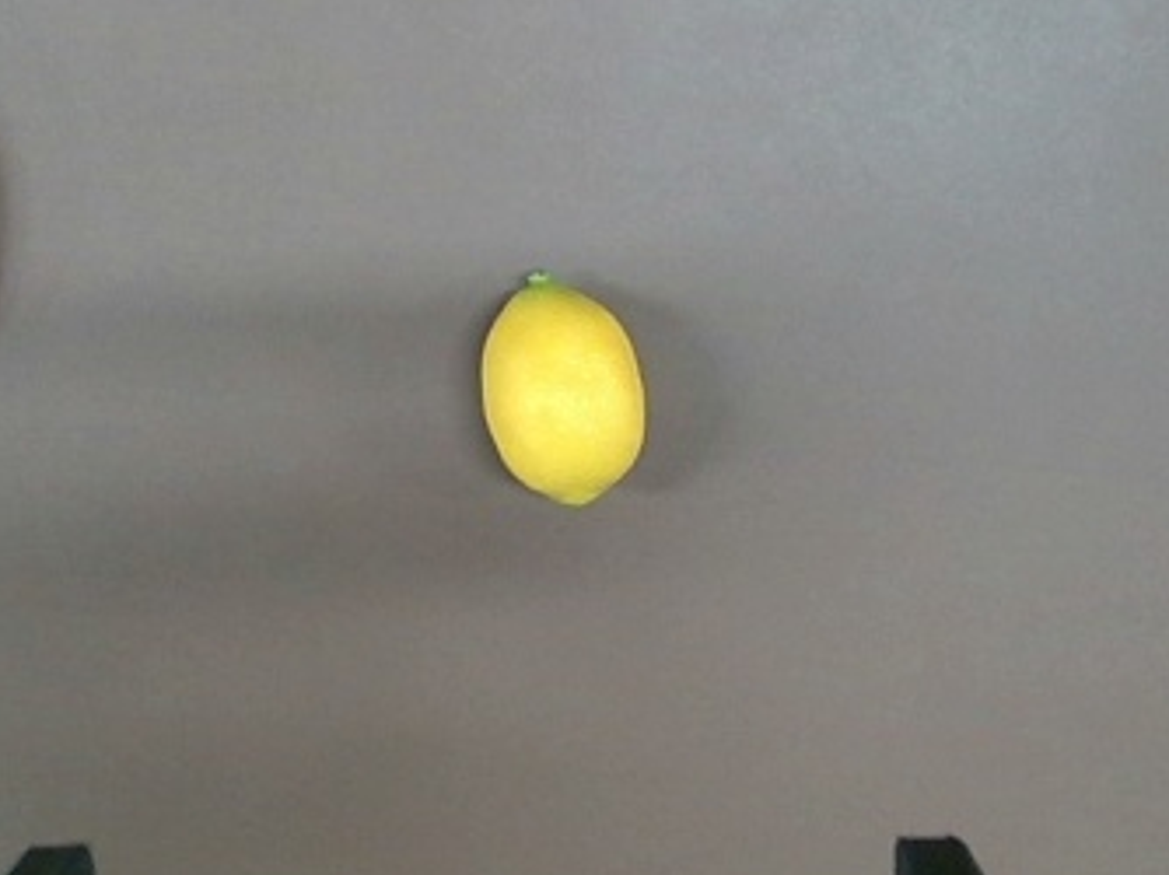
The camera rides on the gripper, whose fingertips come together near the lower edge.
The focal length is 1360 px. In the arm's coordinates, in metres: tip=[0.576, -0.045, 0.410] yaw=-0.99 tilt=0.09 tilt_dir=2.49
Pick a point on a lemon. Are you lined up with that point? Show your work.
Lemon: at (561, 379)
Going straight down, the gripper lands at: (630, 383)
Offset right in the picture ≈ -0.026 m
Offset up in the picture ≈ 0.003 m
Picture right, in the arm's axes = (cos(yaw), sin(yaw)) = (cos(-0.99), sin(-0.99)) = (0.549, -0.836)
Picture up, in the arm's axes = (-sin(yaw), cos(yaw)) = (0.836, 0.549)
Move = offset right * picture right + offset up * picture up = -0.026 * (0.549, -0.836) + 0.003 * (0.836, 0.549) = (-0.012, 0.023) m
Goal = tip + move = (0.576, -0.045) + (-0.012, 0.023) = (0.564, -0.022) m
Distance to move = sqrt((-0.012)^2 + 0.023^2) = 0.026 m
Lined up (within 0.02 m)? 0.026 >= 0.02, so no
